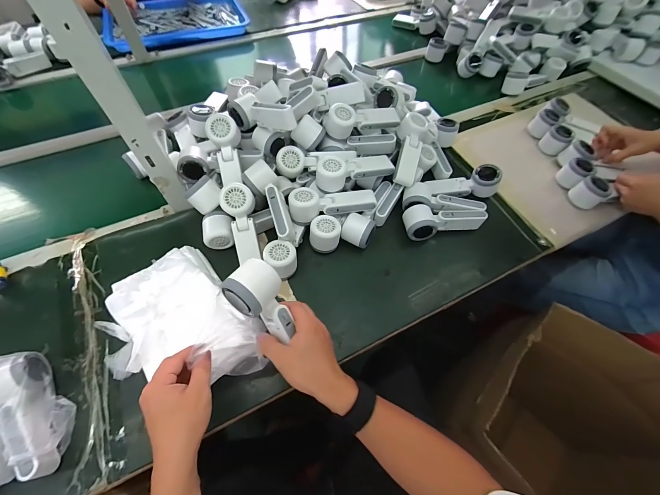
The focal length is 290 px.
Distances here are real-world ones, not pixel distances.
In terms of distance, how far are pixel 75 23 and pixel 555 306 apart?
0.992m

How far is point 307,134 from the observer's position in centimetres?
58.4

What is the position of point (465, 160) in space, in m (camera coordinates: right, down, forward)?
(0.332, -0.214, 0.709)

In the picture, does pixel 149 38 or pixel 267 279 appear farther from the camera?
pixel 149 38

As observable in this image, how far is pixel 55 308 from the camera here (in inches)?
19.54

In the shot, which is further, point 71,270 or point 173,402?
point 71,270

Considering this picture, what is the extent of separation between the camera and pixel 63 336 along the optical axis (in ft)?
1.556

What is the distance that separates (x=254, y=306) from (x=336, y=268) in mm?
248

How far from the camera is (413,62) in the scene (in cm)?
100.3

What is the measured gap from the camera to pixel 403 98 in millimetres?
670

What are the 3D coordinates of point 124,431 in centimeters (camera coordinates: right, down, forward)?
(-29.0, 26.1, 40.8)

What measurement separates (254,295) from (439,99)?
3.297ft

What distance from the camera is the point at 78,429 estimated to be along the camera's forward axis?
0.408 meters

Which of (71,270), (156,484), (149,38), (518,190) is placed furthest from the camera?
(149,38)

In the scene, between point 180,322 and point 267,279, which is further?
point 180,322

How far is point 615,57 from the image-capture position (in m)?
0.901

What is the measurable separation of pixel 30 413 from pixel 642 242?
3.759 feet

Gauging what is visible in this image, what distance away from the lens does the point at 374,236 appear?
59.5 centimetres

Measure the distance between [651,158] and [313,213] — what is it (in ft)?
3.117

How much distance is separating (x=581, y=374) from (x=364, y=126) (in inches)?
37.48

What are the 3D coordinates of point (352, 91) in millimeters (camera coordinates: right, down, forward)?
(48, -332, 612)

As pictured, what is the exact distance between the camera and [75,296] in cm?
50.6

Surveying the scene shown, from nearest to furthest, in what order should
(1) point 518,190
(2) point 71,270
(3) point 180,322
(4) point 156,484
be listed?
(4) point 156,484
(3) point 180,322
(2) point 71,270
(1) point 518,190
